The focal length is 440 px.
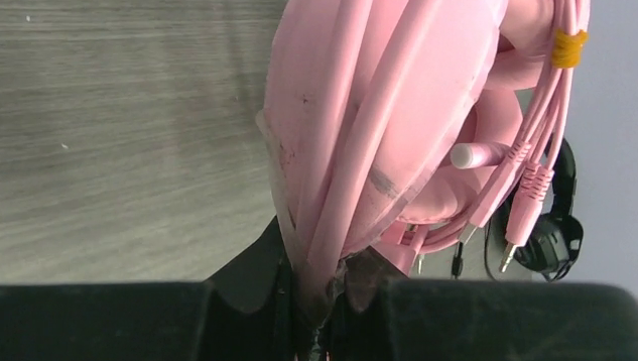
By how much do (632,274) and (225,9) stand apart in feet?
2.022

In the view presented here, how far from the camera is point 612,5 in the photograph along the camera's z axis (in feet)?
1.739

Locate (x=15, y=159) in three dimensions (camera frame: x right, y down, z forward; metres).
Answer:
(-0.145, -0.010, 0.206)

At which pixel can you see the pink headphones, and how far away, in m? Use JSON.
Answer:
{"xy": [395, 88], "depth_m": 0.082}

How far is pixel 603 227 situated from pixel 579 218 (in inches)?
1.23

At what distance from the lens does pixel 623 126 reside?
551 mm

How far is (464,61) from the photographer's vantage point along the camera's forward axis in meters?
0.086

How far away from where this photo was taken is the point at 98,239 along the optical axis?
236 mm

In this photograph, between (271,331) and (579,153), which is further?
(579,153)

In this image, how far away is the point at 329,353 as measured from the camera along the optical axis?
10.2 cm

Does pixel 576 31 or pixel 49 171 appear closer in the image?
pixel 576 31

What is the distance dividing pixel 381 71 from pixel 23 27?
7.77 inches

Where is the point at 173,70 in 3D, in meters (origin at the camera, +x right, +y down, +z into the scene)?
(-0.085, -0.064, 0.250)

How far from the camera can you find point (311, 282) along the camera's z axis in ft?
0.311

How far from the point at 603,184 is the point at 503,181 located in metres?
0.516

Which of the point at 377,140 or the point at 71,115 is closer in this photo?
the point at 377,140

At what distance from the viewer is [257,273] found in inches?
3.43

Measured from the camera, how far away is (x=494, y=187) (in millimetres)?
174
